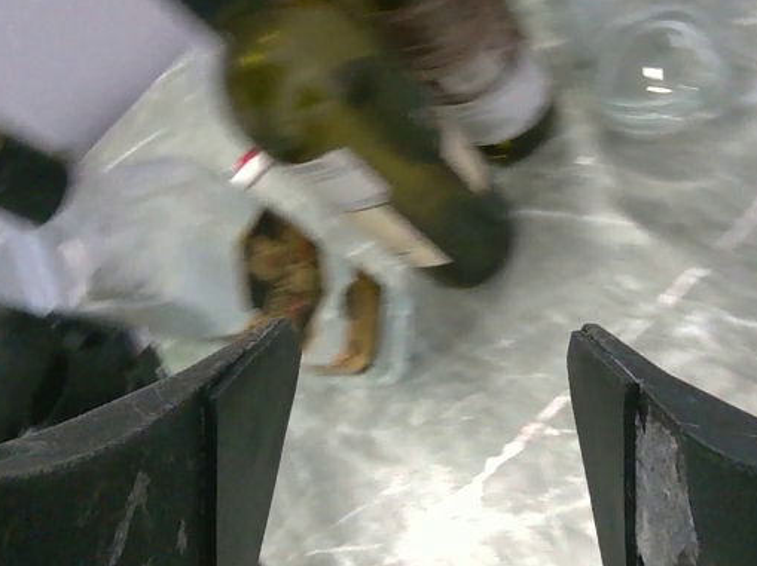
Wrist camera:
fingertips to the wine bottle at <329, 106>: 132 millimeters
